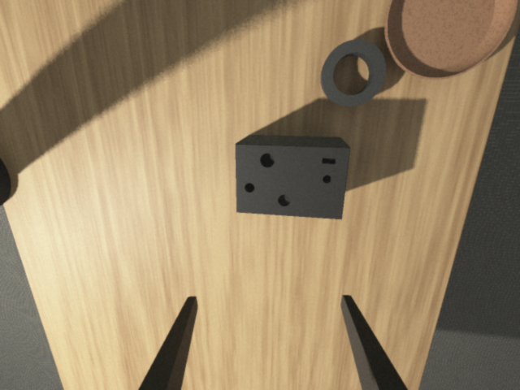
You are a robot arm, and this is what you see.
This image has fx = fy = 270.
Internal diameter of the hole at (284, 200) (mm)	10
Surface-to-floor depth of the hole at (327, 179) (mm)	5
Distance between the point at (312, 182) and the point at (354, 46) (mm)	113
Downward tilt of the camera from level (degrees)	69
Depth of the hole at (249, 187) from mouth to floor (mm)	5
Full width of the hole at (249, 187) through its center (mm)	8
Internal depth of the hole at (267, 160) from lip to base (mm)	6
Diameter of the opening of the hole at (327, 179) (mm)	7
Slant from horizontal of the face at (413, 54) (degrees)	0
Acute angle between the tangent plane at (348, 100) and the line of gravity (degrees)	90
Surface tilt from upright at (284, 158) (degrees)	90
